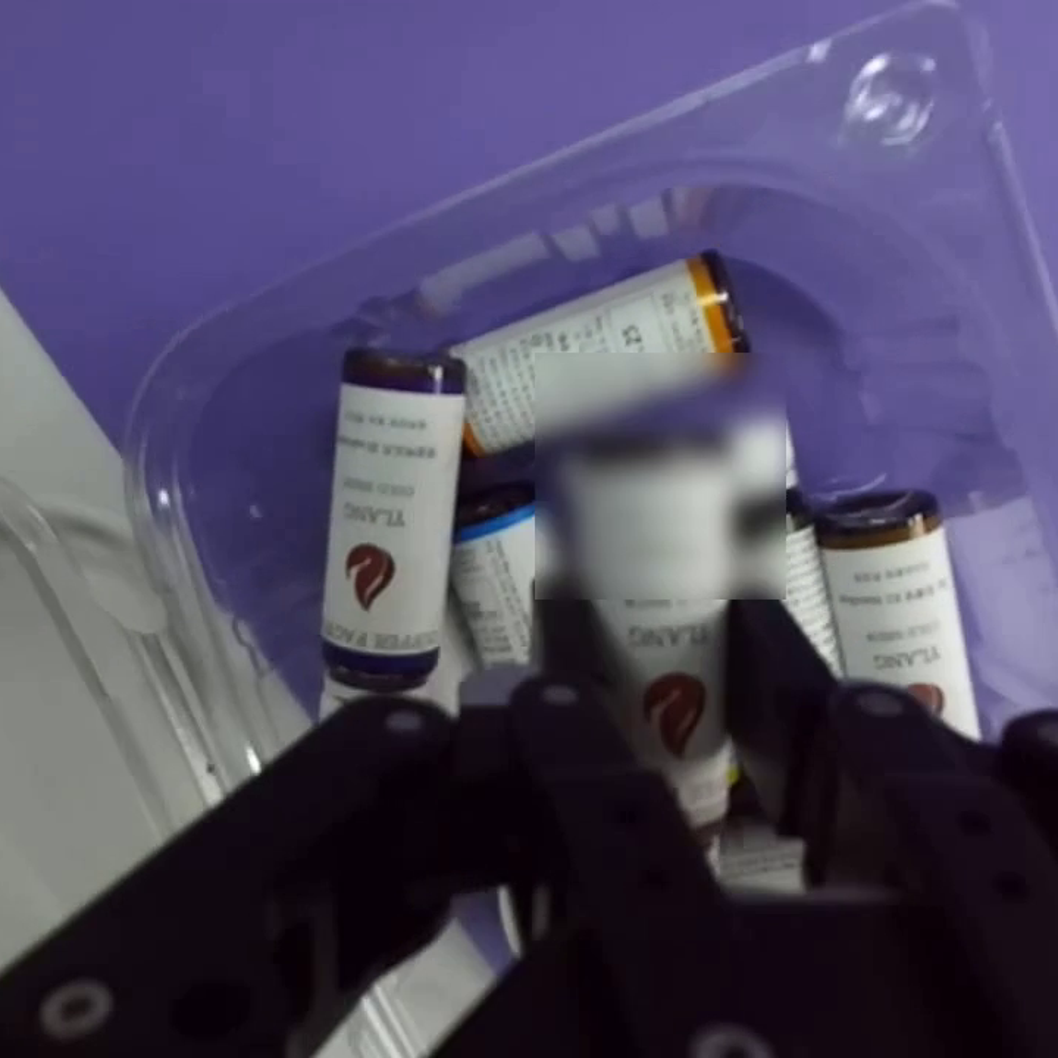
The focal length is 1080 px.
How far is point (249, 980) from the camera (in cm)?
8.5
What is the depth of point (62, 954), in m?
0.085
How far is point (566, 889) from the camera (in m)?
0.094
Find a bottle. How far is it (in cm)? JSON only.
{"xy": [398, 398], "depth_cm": 19.3}
